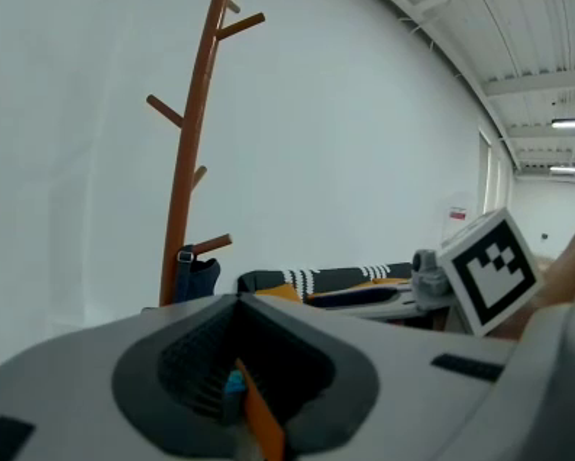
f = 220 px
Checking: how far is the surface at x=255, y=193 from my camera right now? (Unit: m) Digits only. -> 0.929
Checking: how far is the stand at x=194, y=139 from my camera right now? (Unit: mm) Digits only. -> 289
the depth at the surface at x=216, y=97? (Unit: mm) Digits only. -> 725
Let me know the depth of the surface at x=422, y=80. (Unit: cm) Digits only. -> 146.9
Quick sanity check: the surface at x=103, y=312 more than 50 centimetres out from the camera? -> Yes
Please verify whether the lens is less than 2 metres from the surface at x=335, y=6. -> Yes
